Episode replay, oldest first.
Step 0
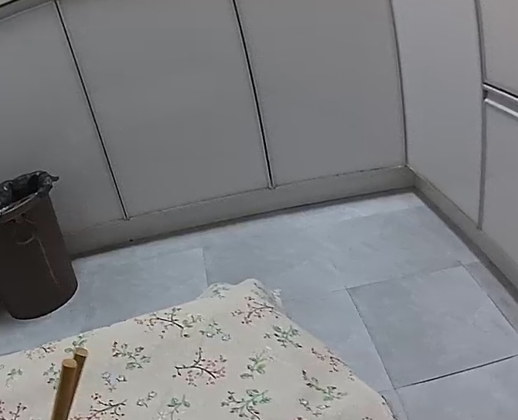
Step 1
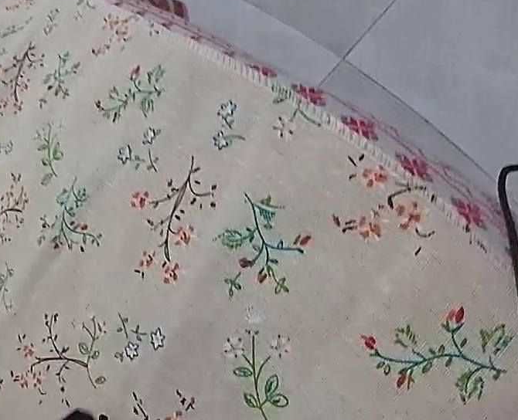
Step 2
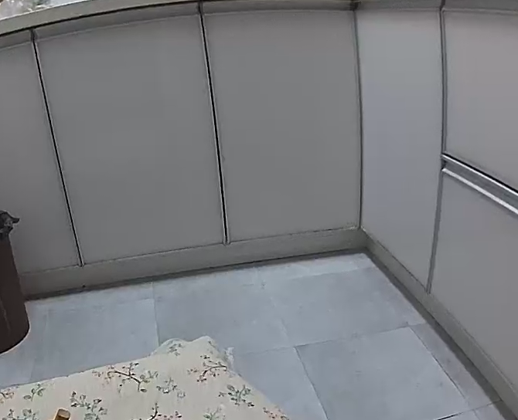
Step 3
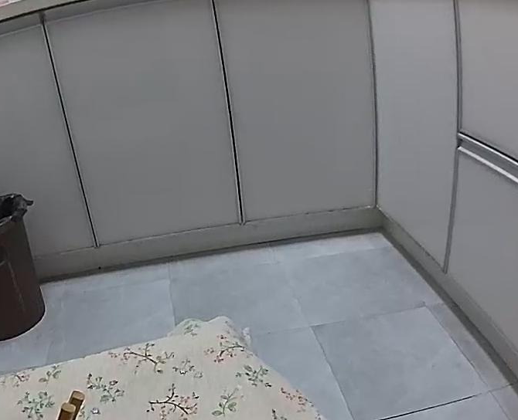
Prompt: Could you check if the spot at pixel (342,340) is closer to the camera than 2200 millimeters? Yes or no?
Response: Yes.

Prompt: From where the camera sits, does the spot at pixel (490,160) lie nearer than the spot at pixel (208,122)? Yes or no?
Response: Yes.

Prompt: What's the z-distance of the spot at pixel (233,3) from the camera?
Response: 1099 millimeters.

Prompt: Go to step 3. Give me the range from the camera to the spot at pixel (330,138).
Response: 1283 millimeters.

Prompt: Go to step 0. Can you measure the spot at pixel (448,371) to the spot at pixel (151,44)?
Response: 945 millimeters.

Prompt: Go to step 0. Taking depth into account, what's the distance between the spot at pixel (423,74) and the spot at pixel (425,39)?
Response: 92 millimeters.

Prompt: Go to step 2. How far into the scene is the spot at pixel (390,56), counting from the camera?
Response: 1073 millimeters.

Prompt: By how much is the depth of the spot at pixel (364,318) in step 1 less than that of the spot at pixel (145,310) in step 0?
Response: 871 millimeters.

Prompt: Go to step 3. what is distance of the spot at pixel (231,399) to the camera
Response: 480 millimeters.

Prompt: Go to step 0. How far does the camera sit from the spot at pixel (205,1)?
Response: 1069 millimeters.

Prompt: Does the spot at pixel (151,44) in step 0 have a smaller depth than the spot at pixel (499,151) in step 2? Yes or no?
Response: No.

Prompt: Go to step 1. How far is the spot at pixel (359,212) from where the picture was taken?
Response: 182 millimeters.

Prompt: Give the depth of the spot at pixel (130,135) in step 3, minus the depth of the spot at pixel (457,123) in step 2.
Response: 285 millimeters.

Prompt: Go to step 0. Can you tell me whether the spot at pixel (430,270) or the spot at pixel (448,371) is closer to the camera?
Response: The spot at pixel (448,371).

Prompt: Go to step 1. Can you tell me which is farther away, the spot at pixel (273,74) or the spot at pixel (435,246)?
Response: The spot at pixel (273,74).

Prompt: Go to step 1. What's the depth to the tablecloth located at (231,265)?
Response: 204 millimeters.

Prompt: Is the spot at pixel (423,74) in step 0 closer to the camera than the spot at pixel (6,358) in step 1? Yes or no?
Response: No.

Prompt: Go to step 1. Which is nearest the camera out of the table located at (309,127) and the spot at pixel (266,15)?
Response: The table located at (309,127).

